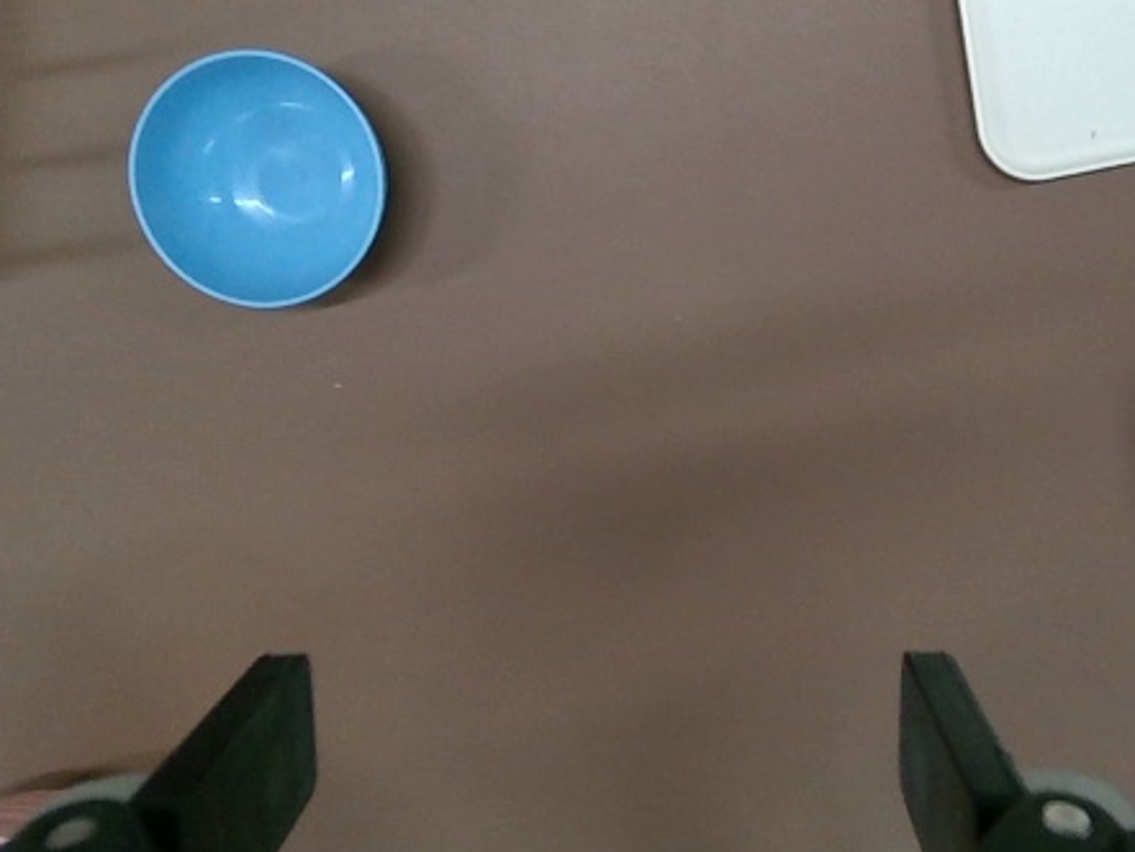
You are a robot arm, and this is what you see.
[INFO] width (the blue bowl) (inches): 5
